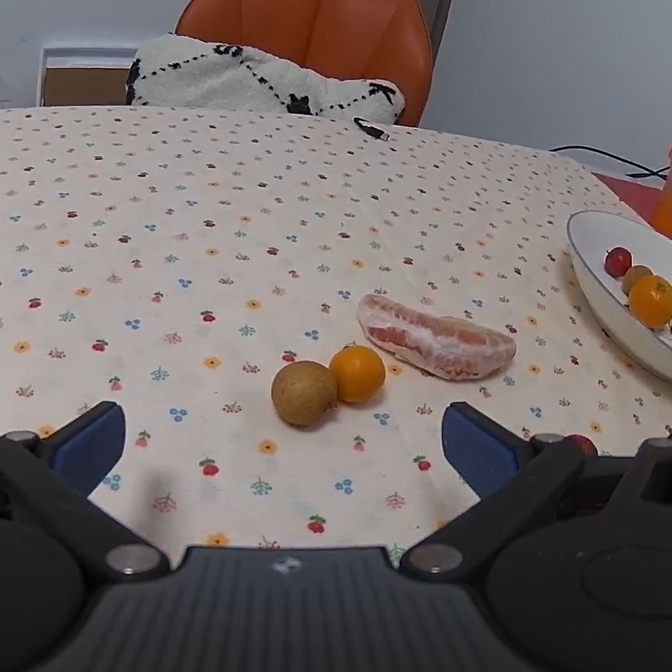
Input: Someone faces the lens and wants the small orange fruit at (357, 368). Starting from the red fruit at (616, 264), which way should they reach, their right or left? Format: JSON
Output: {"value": "right"}
Input: Of two statements, 'the white plate at (593, 230) is left of the centre' and 'the white plate at (593, 230) is right of the centre', which is true, the first or the second? Format: JSON
Output: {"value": "the second"}
Input: A person stands in front of the camera, facing it. Which of their hands, right or left, is farther from the white plate at (593, 230)? Format: JSON
Output: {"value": "right"}
Input: If the wrist camera rolled 180 degrees about its lens axis, on which side of the red fruit at (616, 264) would the small orange fruit at (357, 368) appear, left or right? Format: JSON
Output: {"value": "right"}
Input: If the camera were focused on the small orange fruit at (357, 368), would switching to the red fruit at (616, 264) mean focusing nearer? Format: JSON
Output: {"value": "no"}
Input: Lowering the maximum range of a depth filter until one of the small orange fruit at (357, 368) or the red fruit at (616, 264) is dropped, which goes first? Format: JSON
Output: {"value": "the red fruit"}
